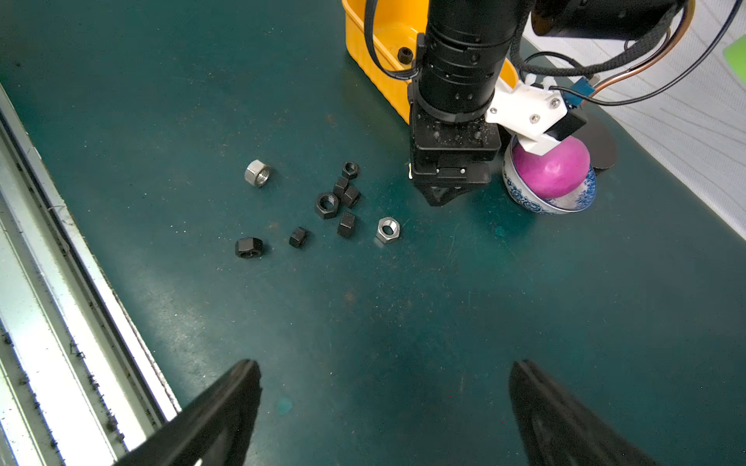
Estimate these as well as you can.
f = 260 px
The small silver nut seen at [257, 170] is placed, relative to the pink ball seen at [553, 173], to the left in this shot.
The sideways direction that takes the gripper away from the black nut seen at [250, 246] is right.
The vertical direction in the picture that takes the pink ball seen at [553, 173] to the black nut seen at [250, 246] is down.
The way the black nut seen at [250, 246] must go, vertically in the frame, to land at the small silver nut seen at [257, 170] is up.
